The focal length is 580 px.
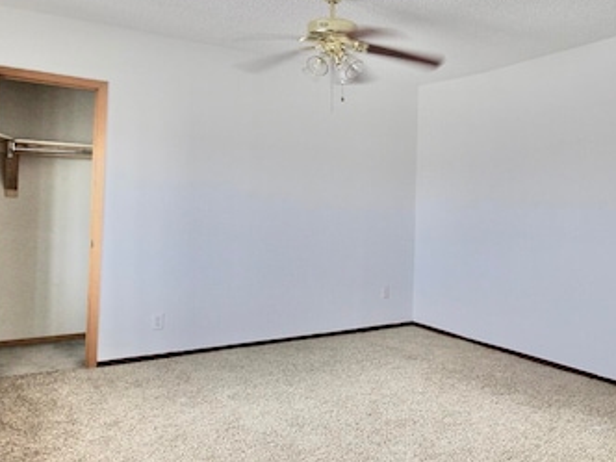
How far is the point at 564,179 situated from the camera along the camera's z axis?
14.0 feet

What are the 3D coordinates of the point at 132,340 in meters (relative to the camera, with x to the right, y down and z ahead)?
(-1.27, 0.81, 4.49)

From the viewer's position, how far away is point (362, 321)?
5.54 m

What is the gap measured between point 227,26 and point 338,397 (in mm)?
2631

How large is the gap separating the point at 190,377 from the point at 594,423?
258 cm

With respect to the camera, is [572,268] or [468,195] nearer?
[572,268]

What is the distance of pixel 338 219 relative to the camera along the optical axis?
17.6 ft

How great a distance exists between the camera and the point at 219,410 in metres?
3.43

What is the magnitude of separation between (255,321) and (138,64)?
7.31 ft

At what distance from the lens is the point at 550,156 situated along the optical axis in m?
4.38

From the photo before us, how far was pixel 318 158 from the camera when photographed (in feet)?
17.2

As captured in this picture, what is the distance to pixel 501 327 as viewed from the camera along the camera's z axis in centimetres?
482

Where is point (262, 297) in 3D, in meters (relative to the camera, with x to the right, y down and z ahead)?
(-0.36, 0.56, 5.01)

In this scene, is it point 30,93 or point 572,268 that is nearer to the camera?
point 572,268

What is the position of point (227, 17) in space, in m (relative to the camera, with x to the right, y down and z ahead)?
(-0.52, -1.42, 3.92)

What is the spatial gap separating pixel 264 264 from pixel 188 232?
711 millimetres

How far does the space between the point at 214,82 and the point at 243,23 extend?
0.81 m

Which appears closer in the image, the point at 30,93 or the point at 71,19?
the point at 71,19

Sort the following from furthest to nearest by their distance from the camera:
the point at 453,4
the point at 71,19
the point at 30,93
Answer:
1. the point at 30,93
2. the point at 71,19
3. the point at 453,4

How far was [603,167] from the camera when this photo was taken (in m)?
3.97

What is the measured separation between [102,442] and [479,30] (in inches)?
132

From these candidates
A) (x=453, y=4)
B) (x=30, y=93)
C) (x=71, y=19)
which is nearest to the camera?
(x=453, y=4)

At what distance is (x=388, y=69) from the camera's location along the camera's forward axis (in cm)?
521
